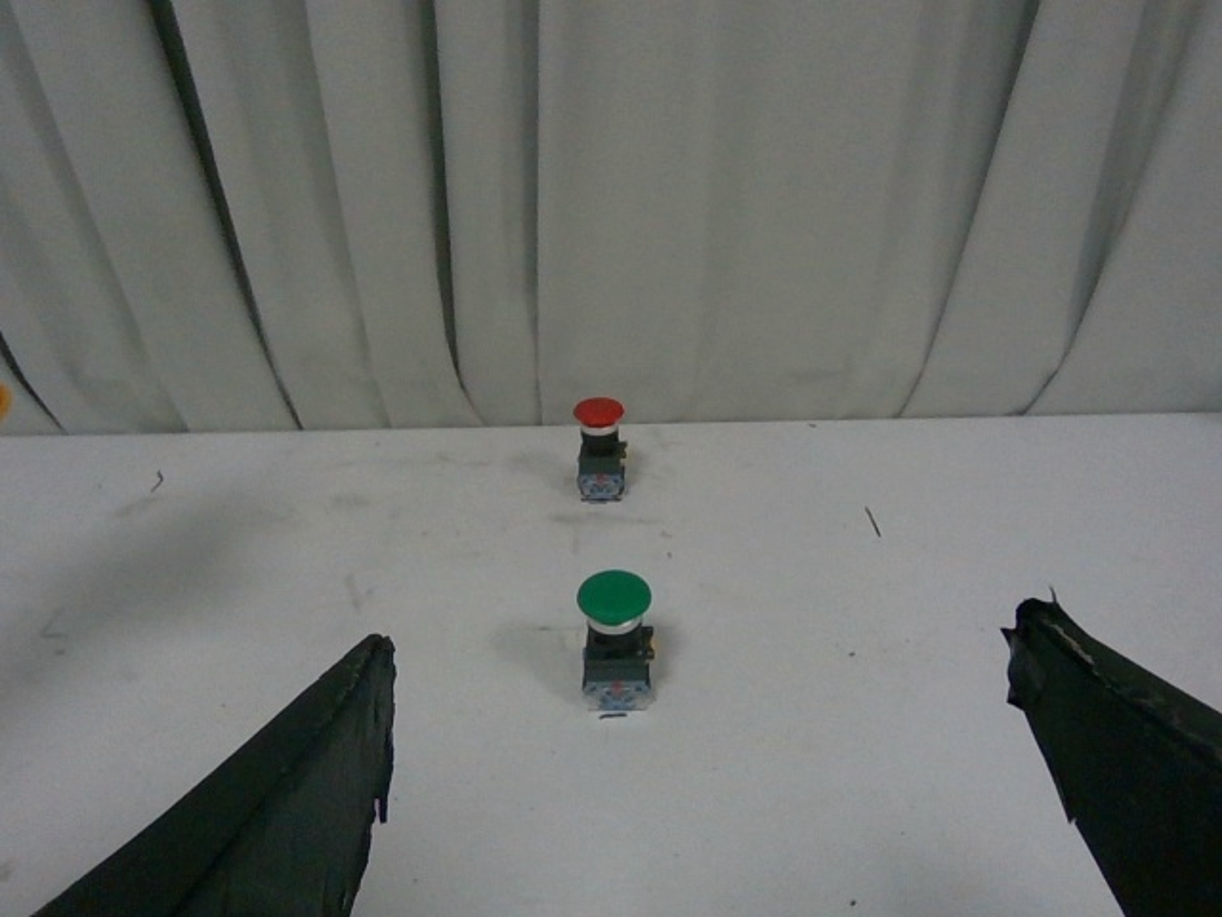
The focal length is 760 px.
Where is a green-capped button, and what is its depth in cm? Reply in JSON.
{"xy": [613, 597], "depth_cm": 39.1}
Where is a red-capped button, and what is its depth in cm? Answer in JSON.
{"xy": [596, 411], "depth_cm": 57.7}
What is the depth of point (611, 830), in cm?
36.2
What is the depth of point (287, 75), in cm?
53.9
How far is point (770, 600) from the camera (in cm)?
49.9
